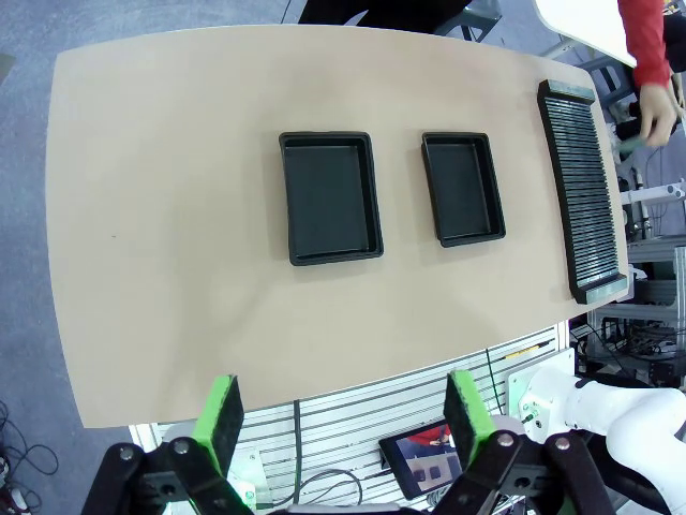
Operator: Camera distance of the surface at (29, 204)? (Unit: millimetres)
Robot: 1096 mm.
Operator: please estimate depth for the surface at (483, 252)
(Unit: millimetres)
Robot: 658 mm.
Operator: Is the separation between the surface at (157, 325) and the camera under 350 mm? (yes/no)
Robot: No.
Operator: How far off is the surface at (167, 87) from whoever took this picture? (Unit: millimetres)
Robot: 499 mm.
